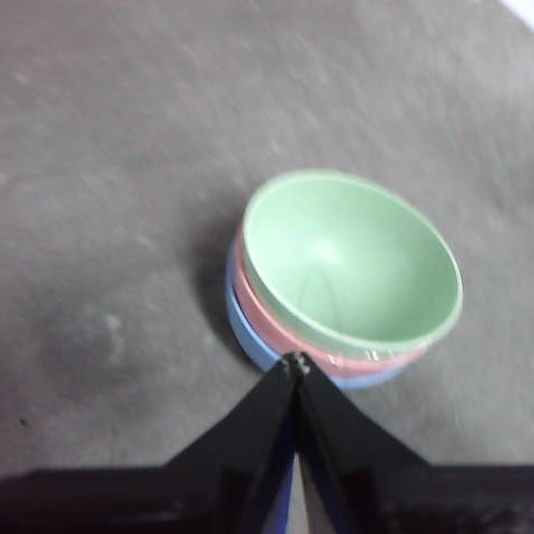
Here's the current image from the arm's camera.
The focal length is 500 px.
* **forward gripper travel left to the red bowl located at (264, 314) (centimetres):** 15.9
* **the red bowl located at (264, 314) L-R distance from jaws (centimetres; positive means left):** +1.9
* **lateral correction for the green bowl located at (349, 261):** right
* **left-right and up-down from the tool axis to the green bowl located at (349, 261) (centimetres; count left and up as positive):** [-4.5, -6.9]
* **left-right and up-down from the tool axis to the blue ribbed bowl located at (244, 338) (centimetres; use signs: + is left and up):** [+3.4, -8.8]
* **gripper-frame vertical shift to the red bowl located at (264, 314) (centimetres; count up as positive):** -6.1
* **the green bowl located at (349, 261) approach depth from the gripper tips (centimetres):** 27.5
